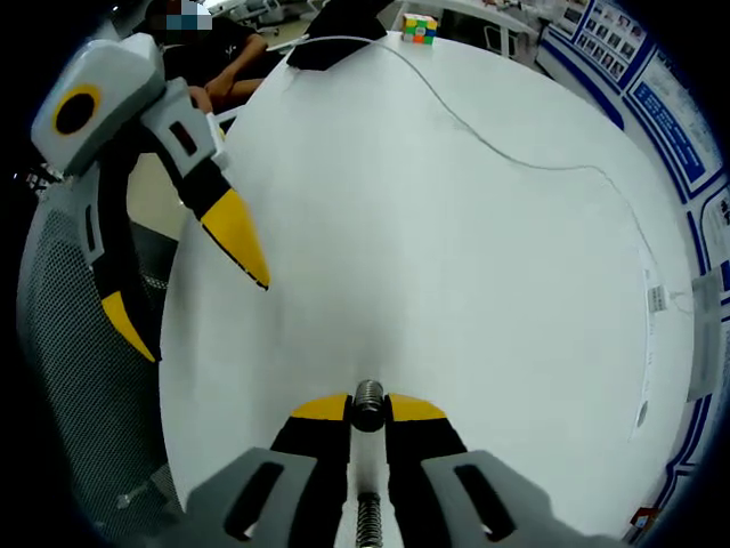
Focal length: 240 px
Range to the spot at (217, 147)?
Approx. 3.2 inches.
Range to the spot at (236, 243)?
Approx. 3.6 inches.
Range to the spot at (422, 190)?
Approx. 7.0 inches.
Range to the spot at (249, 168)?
Approx. 7.3 inches.
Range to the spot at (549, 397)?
Approx. 5.5 inches.
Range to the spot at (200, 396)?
Approx. 5.4 inches.
